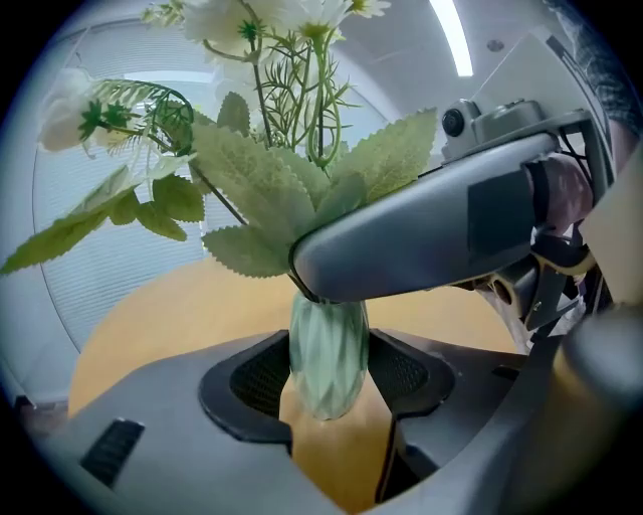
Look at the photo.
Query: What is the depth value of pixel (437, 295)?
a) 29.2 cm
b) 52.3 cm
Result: a
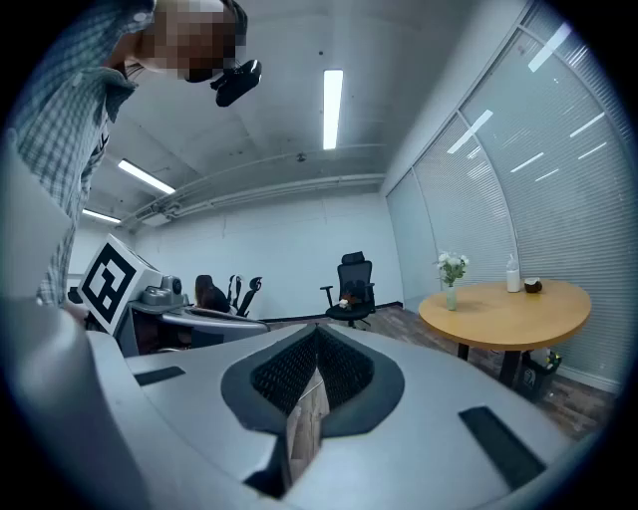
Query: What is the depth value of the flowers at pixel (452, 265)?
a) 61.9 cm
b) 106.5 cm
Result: a
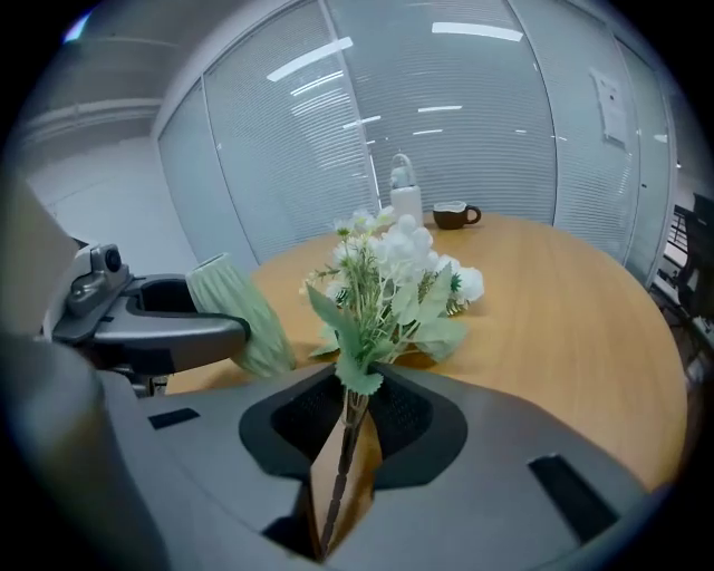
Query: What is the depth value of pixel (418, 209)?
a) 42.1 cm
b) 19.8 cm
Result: a
